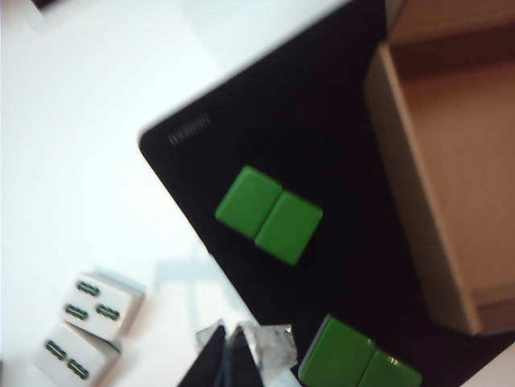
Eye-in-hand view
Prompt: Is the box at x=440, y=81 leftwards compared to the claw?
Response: no

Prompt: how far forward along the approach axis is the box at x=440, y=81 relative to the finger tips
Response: roughly 23.4 centimeters

